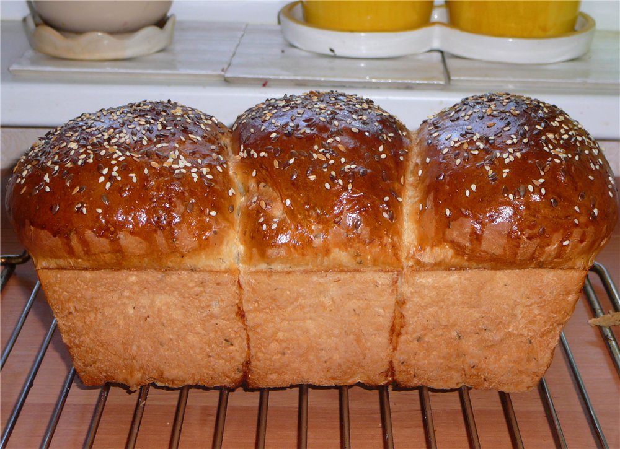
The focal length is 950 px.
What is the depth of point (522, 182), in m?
0.434
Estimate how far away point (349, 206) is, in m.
0.434
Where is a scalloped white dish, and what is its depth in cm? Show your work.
Position in the image: (98, 41)
Endpoints: (28, 41), (171, 42)
Apparent size = sqrt((171 - 28)**2 + (42 - 41)**2) = 143 px
Real size ~ 9.4 cm
Distance from the camera = focal length * real size / apparent size = 950 * 9.4 / 143 = 62.4 cm
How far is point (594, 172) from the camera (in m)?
0.447
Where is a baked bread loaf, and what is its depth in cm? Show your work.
Position in the image: (319, 236)
Endpoints: (319, 382), (322, 92)
Apparent size = sqrt((322 - 319)**2 + (382 - 92)**2) = 290 px
Real size ~ 13.8 cm
Distance from the camera = focal length * real size / apparent size = 950 * 13.8 / 290 = 45.2 cm
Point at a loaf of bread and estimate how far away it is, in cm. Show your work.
Position in the image: (137, 243)
Endpoints: (100, 111), (177, 384)
Apparent size = sqrt((177 - 100)**2 + (384 - 111)**2) = 284 px
Real size ~ 13.4 cm
Distance from the camera = focal length * real size / apparent size = 950 * 13.4 / 284 = 44.8 cm
